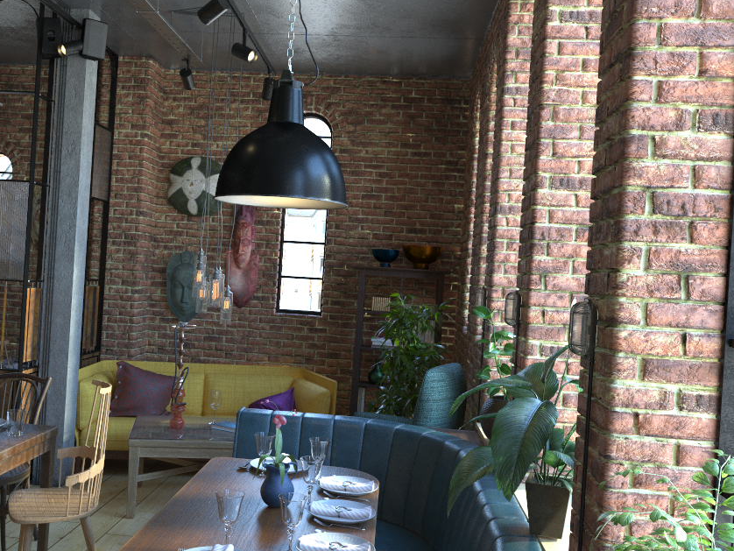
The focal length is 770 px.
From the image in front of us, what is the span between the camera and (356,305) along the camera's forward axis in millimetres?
6662

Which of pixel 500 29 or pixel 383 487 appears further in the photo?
pixel 500 29

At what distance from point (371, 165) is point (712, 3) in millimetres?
4870

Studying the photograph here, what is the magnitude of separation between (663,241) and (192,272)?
523 centimetres

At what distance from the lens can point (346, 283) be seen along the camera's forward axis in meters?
6.68

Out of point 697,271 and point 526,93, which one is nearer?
point 697,271

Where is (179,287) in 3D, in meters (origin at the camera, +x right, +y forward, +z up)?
(-1.63, 6.63, -0.11)

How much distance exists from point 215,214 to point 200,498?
3.96 meters

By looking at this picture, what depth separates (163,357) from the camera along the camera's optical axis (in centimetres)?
673

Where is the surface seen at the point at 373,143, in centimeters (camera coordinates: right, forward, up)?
(5, 666, 114)

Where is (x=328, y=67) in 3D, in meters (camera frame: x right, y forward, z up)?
(-0.33, 6.47, 1.75)

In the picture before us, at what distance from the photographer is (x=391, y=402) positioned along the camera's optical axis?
5.42m

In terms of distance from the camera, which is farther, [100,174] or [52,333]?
[100,174]

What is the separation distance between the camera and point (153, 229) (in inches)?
264

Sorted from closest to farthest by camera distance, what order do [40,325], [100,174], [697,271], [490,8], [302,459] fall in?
[697,271]
[302,459]
[490,8]
[40,325]
[100,174]

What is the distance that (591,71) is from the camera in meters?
3.08

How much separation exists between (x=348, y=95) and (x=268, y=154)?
405 cm

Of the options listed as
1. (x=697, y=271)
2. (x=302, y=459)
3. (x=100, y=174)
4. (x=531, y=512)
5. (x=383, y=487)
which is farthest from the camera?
(x=100, y=174)

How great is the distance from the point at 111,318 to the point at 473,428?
10.8 feet

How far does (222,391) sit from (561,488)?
4310 millimetres

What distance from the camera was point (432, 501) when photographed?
3704 mm

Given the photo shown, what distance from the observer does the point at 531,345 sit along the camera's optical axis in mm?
3084

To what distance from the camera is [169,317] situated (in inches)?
265
